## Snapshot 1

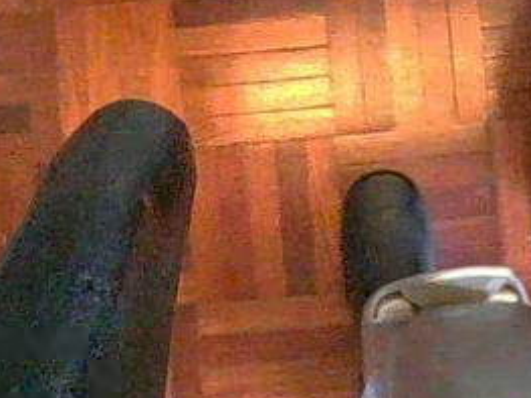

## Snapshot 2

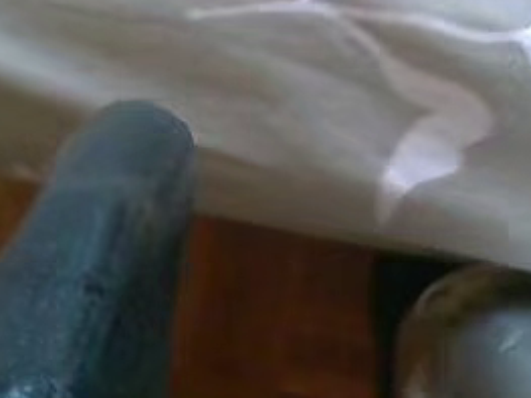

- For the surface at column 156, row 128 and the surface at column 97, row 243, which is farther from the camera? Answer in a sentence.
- Comparing the surface at column 97, row 243 and the surface at column 156, row 128, the more distant object is the surface at column 156, row 128.
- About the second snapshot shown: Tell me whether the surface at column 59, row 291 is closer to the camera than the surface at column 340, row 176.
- yes
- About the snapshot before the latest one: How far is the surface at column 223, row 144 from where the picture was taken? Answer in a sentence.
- The camera depth at the surface at column 223, row 144 is 25.7 inches.
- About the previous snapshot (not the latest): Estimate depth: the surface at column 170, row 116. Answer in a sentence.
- The z-distance from the camera to the surface at column 170, row 116 is 3.9 inches.
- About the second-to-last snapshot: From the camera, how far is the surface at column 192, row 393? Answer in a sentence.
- The distance from the camera to the surface at column 192, row 393 is 26.2 inches.
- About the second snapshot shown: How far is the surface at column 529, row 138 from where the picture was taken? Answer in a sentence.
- The z-distance from the camera to the surface at column 529, row 138 is 8.7 inches.
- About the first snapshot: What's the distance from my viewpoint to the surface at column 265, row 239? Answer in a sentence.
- By my estimate, the surface at column 265, row 239 is 25.7 inches from the camera.
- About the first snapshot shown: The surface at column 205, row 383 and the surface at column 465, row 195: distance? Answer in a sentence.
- From the surface at column 205, row 383 to the surface at column 465, row 195 it is 10.0 inches.
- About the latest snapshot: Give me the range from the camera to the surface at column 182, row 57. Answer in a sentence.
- The depth of the surface at column 182, row 57 is 9.0 inches.
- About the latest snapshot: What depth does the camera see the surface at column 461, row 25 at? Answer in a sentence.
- The distance from the camera to the surface at column 461, row 25 is 8.3 inches.
